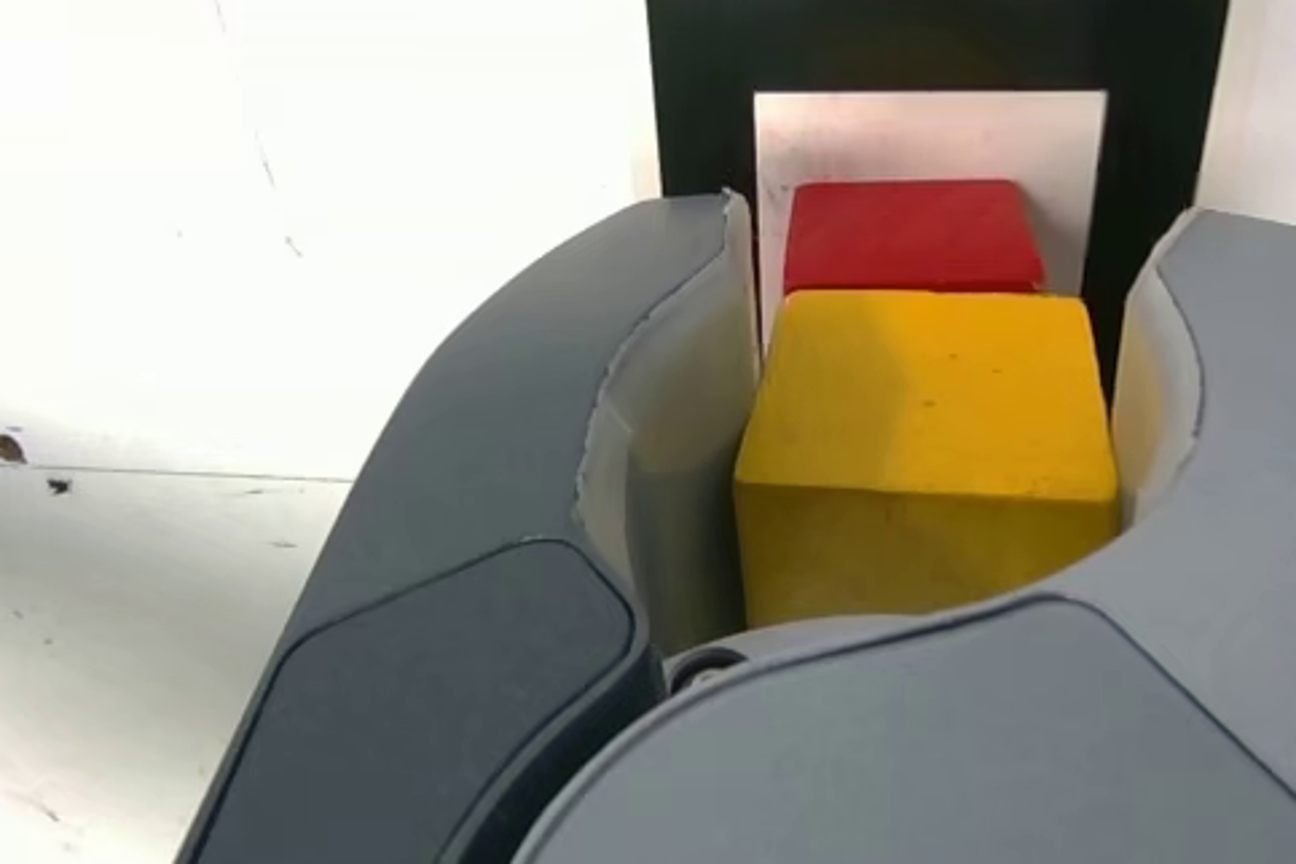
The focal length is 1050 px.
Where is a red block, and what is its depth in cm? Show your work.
Position in the image: (884, 234)
Endpoints: (790, 236), (1031, 236)
Apparent size = 1031 − 790 = 241 px
True size ≈ 3.9 cm
Depth = focal length × true size / apparent size = 1050 × 3.9 / 241 = 17.0 cm
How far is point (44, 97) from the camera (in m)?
0.201
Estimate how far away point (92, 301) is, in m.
0.224
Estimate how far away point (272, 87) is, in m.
0.195
